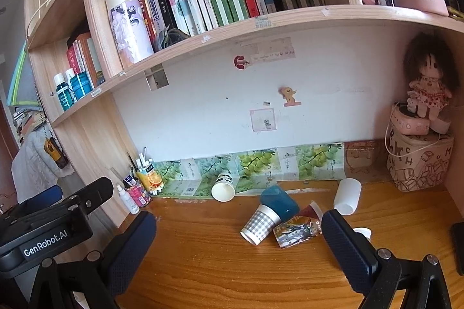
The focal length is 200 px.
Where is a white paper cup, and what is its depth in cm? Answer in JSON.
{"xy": [264, 219], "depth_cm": 45.3}
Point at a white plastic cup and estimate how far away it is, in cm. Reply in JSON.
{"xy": [348, 190], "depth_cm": 45.4}
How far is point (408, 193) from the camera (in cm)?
41.6
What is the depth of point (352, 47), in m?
0.403
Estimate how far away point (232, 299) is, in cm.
34.5
